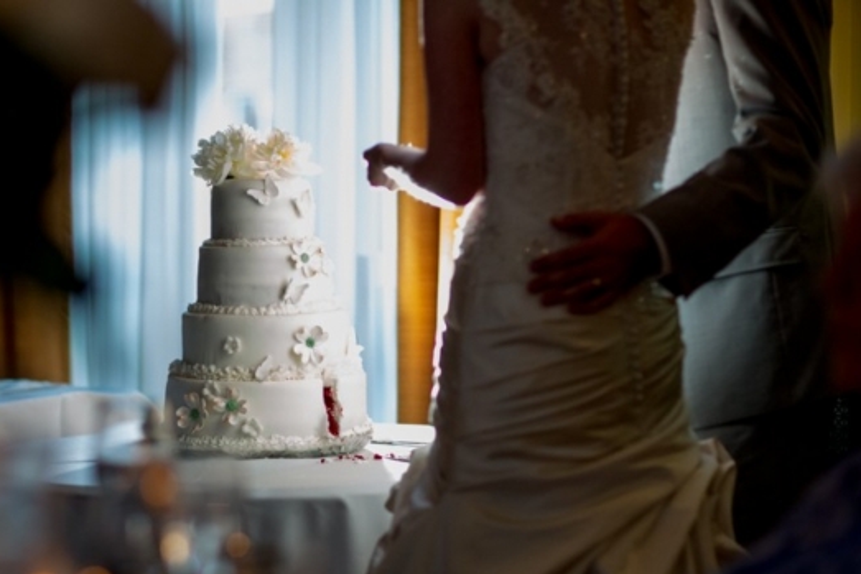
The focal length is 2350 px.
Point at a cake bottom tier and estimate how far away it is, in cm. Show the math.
Position in the image: (270, 416)
Edge pixels: (167, 413), (371, 421)
Apparent span = √((371 − 167)² + (421 − 413)²) = 204 px
Real span ≈ 31.0 cm
Depth = focal length × real span / apparent span = 2350 × 31.0 / 204 = 357.1 cm
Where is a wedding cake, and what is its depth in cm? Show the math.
Position in the image: (265, 316)
Edge pixels: (249, 129), (275, 454)
Apparent span = √((275 − 249)² + (454 − 129)²) = 326 px
Real span ≈ 50.3 cm
Depth = focal length × real span / apparent span = 2350 × 50.3 / 326 = 362.6 cm
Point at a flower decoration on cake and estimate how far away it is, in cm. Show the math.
Position in the image: (252, 157)
Edge pixels: (193, 155), (320, 168)
Apparent span = √((320 − 193)² + (168 − 155)²) = 128 px
Real span ≈ 19.7 cm
Depth = focal length × real span / apparent span = 2350 × 19.7 / 128 = 361.7 cm
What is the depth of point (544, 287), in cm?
291.1
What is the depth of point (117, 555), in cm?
211.5
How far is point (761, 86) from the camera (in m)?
3.083
